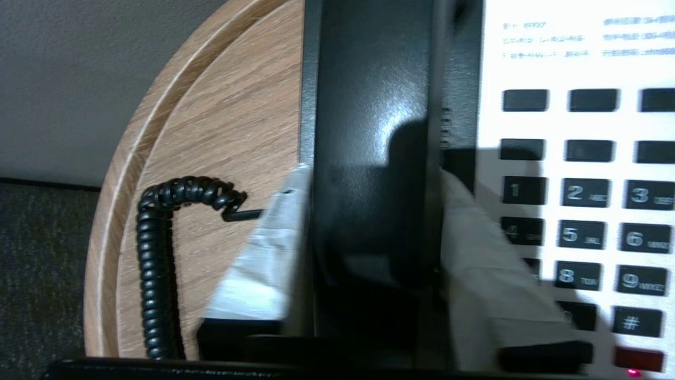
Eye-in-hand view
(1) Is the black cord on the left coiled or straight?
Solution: The cord is coiled.
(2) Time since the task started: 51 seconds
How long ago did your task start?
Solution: 51 seconds ago
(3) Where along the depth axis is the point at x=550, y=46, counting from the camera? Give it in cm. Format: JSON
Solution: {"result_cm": 11.9}
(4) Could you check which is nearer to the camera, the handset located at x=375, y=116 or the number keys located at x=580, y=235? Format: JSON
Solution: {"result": "handset"}
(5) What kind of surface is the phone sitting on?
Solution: A round, light wood tabletop.
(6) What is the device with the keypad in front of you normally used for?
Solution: It is normally used for making and receiving calls.
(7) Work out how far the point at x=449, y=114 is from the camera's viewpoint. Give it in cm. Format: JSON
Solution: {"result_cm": 12.7}
